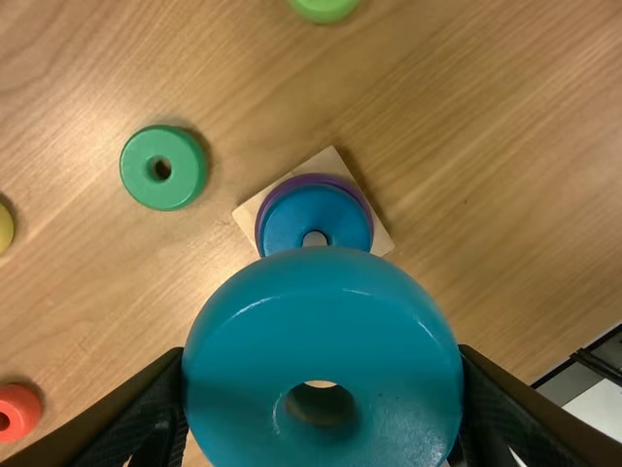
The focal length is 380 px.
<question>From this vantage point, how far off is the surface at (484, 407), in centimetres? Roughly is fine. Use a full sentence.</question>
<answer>The surface at (484, 407) lies at roughly 6 centimetres from the camera.</answer>
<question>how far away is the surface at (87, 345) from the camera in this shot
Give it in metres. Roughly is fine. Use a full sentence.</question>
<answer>The z-distance from the camera to the surface at (87, 345) is 0.30 metres.</answer>
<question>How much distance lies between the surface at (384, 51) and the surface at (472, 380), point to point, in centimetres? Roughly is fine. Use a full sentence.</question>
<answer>The Euclidean distance from the surface at (384, 51) to the surface at (472, 380) measures 25 centimetres.</answer>
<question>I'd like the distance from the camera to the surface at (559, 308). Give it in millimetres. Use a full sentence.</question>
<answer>The surface at (559, 308) lies at roughly 300 millimetres from the camera.</answer>
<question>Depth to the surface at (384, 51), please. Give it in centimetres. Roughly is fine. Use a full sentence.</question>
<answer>The depth of the surface at (384, 51) is 26 centimetres.</answer>
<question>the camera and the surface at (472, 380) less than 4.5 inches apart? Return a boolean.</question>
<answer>true</answer>
